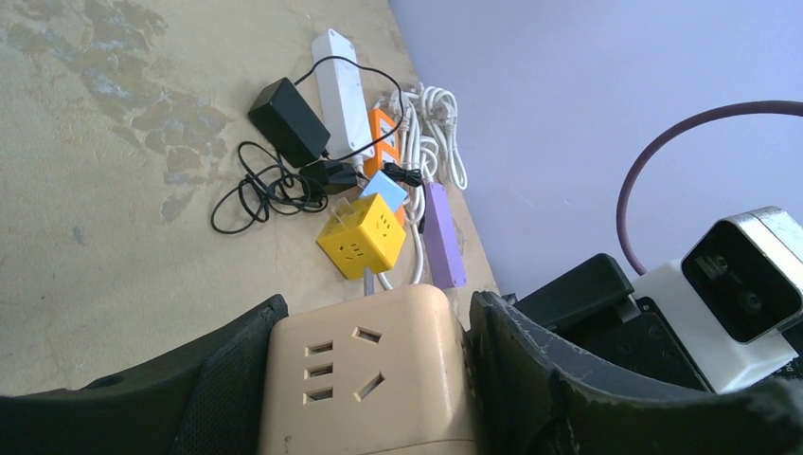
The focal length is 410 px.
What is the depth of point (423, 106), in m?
0.603
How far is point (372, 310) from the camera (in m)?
0.112
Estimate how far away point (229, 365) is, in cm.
9.7
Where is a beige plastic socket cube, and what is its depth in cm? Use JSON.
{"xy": [369, 386], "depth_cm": 9.8}
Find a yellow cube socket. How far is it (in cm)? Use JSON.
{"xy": [361, 239], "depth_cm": 38.9}
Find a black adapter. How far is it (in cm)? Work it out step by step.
Location: (285, 120)
Edges: (261, 91), (318, 156)
Size in the image = √((318 - 261)² + (156 - 91)²) = 86 px
Real size ≈ 7.8 cm
Depth = focal length · real size / size in the image = 410 · 7.8 / 86 = 37.2 cm
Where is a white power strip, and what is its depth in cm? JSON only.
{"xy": [341, 95], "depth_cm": 46.3}
